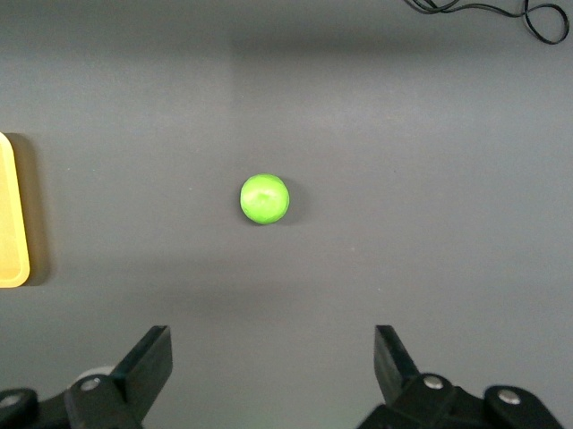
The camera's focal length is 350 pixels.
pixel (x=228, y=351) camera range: 631mm.
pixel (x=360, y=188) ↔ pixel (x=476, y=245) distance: 227mm.
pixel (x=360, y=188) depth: 582mm.
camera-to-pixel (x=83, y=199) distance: 590mm.
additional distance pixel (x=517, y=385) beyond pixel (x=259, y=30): 91mm.
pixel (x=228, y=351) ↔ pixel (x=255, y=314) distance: 89mm.
